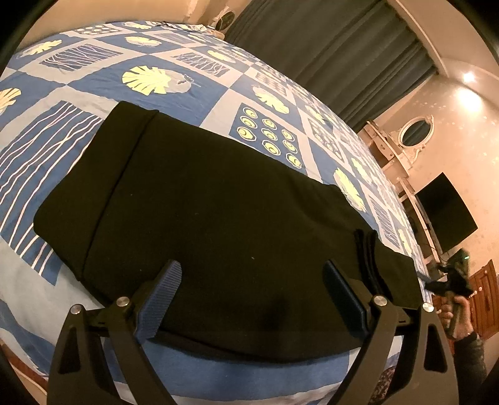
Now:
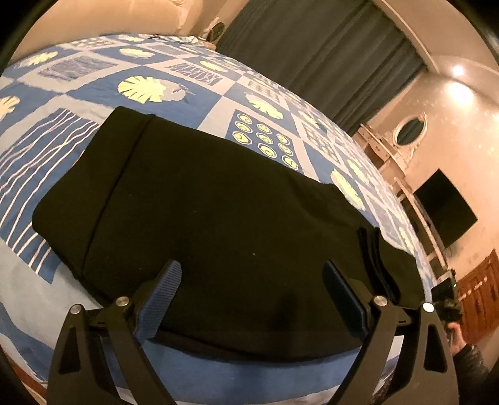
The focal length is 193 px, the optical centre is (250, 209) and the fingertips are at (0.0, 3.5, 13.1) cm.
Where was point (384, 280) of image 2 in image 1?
[377, 284]
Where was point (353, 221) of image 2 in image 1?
[349, 224]
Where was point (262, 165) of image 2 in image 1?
[263, 166]
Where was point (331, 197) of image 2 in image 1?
[329, 199]
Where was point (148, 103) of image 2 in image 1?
[152, 95]
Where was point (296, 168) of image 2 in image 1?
[299, 166]
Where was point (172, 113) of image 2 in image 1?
[176, 107]
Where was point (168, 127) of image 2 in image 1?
[171, 125]
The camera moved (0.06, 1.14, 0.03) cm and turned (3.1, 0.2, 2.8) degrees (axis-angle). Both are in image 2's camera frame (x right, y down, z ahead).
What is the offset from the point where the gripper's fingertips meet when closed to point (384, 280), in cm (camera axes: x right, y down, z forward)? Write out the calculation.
Match in image 1: (377, 284)
Lens distortion: noticeable, but triangulation still works here
Corrected for the turn = (377, 284) rotated by (-3.1, -0.2, -2.8) degrees = (383, 290)
Disparity in y = 290 - 280 = 10 px
Pixels from centre = 290 - 209 = 81 px
Depth = (focal length * move down - pixels from centre * move ahead) / disparity = (193 * 1.14 - 81 * 0.03) / 10 = (220.02 - 2.43) / 10 = 217.59 / 10 = 21.8 cm
Right of the camera ~ 19.6 cm
Down from the camera ~ 10.5 cm
From the fingertips = (right, down, depth) - fingertips = (19.6, 10.5, 21.8) - (0.0, 3.5, 13.1) = (19.6, 7.0, 8.7) cm
Between the fingers? no
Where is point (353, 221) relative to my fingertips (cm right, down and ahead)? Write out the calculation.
Match in image 1: (349, 224)
Lens distortion: too large to triangulate
Depth ~ 26.9 cm
Right of the camera ~ 16.0 cm
Down from the camera ~ 1.8 cm
From the fingertips = (right, down, depth) - fingertips = (16.0, 1.8, 26.9) - (0.0, 3.5, 13.1) = (16.0, -1.7, 13.8) cm
Between the fingers? no
